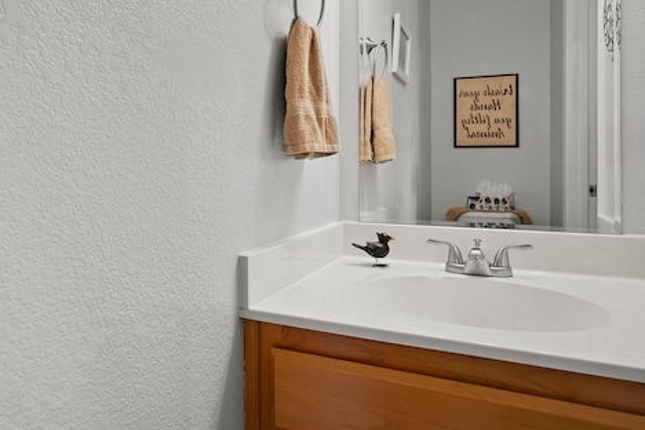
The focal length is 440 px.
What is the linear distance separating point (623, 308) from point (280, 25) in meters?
1.01

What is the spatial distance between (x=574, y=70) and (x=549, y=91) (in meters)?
0.08

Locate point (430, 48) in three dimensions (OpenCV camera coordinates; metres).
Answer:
(0.34, -0.52, 1.35)

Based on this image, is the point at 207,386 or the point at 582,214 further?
the point at 582,214

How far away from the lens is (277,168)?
109cm

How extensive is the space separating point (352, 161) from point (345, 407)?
2.72 ft

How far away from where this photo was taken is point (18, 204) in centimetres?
53

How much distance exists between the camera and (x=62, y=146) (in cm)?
58

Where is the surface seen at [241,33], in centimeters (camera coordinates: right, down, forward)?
(-17, -39, 93)

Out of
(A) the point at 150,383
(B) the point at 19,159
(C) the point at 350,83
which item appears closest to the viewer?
(B) the point at 19,159

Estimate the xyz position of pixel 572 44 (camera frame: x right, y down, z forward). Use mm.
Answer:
(711, -484, 1208)

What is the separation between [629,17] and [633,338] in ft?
2.81

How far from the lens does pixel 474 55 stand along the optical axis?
1300 millimetres

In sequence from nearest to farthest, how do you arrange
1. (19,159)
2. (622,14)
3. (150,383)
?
(19,159)
(150,383)
(622,14)

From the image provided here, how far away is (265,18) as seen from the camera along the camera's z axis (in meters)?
1.01

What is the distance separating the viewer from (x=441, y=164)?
4.56ft

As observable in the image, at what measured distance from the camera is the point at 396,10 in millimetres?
1398

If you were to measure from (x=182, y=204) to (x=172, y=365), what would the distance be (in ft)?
0.91

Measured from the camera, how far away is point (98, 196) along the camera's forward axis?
628 mm

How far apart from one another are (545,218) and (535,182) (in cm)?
11

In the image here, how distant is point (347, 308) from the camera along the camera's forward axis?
0.96 m

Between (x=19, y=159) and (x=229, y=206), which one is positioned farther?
(x=229, y=206)

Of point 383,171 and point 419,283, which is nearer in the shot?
point 419,283
